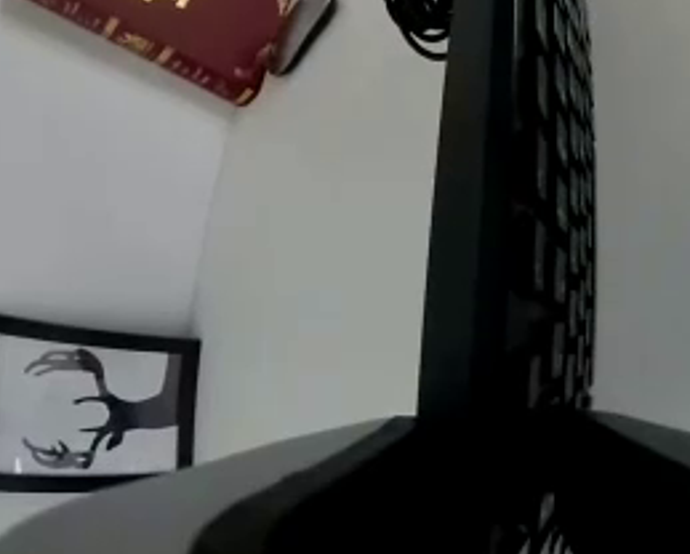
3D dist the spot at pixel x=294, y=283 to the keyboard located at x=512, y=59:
262 mm
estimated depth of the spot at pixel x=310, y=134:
342 mm
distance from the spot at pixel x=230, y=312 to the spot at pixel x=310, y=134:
179 mm
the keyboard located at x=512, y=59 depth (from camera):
85 mm
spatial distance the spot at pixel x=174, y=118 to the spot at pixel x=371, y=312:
320 mm
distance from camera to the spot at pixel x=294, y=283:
327 mm
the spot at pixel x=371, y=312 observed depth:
265 mm
